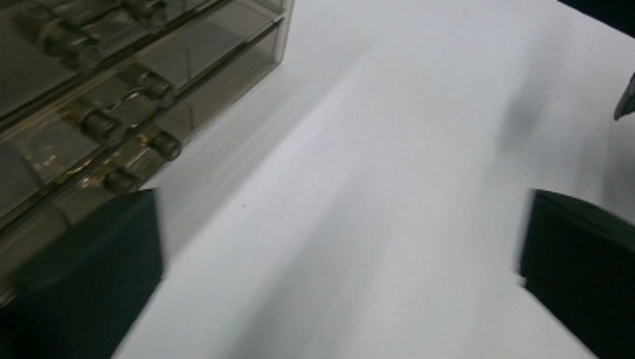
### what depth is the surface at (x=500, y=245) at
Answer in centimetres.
Looks like 20.9 cm.

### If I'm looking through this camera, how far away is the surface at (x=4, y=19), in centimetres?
I'd estimate 8.4 cm.

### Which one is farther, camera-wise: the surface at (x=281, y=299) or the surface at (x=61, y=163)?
Probably the surface at (x=281, y=299).

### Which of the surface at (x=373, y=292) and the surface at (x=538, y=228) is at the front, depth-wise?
The surface at (x=538, y=228).

